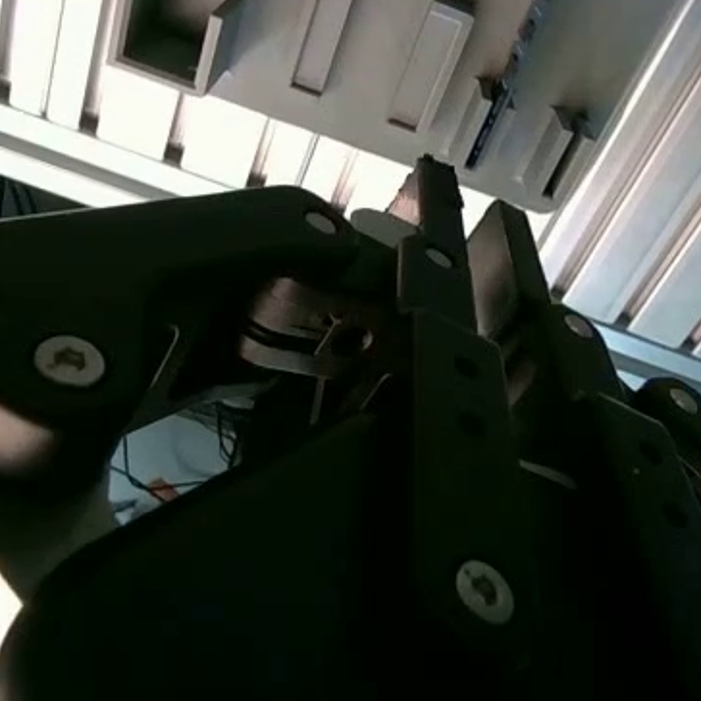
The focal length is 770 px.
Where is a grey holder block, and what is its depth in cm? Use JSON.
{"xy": [180, 54], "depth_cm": 30.6}
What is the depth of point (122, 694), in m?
0.053
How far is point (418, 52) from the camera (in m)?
0.310
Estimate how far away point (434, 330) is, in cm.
9.9
